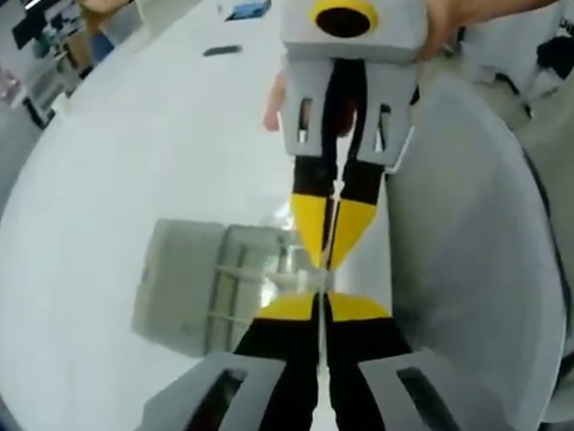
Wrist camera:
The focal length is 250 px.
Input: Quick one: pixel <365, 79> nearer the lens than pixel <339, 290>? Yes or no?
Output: Yes.
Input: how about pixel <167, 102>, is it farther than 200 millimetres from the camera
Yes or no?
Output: Yes.
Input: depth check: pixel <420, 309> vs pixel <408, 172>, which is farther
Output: Pixel <408, 172>.
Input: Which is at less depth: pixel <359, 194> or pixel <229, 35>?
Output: Pixel <359, 194>.
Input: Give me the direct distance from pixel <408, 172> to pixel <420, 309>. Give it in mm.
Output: 187 millimetres.
